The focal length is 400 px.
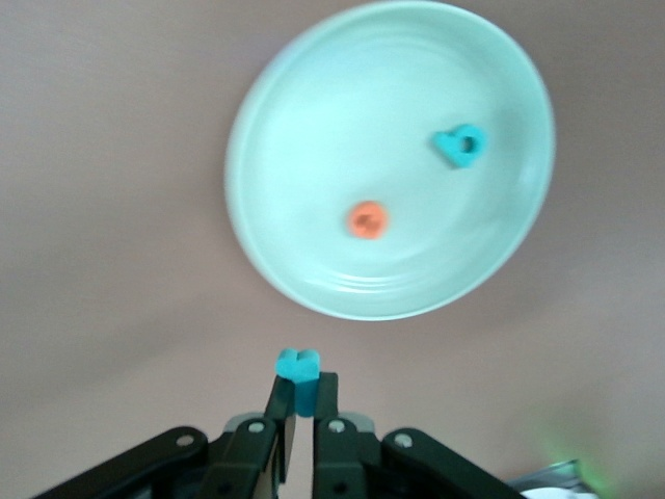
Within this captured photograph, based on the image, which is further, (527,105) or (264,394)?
(264,394)

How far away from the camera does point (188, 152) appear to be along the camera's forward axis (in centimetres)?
24.2

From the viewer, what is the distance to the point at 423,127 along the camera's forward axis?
25.0 cm

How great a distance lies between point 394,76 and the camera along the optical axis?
0.233 metres

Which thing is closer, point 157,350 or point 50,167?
point 50,167

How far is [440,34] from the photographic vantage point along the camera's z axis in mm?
219

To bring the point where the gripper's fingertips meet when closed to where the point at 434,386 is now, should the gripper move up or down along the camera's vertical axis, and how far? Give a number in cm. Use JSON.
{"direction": "down", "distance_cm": 6.6}

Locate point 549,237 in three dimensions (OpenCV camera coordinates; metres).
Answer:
(0.165, -0.011, 0.308)

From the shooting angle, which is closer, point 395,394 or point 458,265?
point 458,265

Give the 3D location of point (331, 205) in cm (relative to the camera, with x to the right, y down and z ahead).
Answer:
(-0.2, -3.0, 26.7)

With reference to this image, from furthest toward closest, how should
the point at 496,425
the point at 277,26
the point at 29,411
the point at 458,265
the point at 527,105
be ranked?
the point at 496,425
the point at 29,411
the point at 458,265
the point at 527,105
the point at 277,26

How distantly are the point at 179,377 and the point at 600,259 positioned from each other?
0.357 metres

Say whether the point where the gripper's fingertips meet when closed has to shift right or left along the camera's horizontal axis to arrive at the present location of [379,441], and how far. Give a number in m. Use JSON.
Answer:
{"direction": "right", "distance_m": 0.024}

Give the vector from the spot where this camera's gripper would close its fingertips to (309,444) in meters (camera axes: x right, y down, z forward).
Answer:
(-0.015, 0.130, 0.229)

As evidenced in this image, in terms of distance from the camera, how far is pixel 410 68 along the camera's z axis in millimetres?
232

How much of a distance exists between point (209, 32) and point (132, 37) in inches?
1.57

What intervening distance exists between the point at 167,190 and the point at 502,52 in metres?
0.212

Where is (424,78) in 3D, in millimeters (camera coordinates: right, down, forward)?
(53, -102, 236)

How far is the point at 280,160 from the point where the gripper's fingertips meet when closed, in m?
0.143

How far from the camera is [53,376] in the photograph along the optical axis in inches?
12.18

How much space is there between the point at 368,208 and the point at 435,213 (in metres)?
0.051

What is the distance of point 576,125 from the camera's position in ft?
0.875

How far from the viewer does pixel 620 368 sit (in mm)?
397

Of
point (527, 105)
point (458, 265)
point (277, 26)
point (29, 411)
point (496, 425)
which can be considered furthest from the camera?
point (496, 425)

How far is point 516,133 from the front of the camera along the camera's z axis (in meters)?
0.251

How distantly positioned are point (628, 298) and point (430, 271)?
197mm

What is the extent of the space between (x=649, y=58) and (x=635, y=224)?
12.3cm
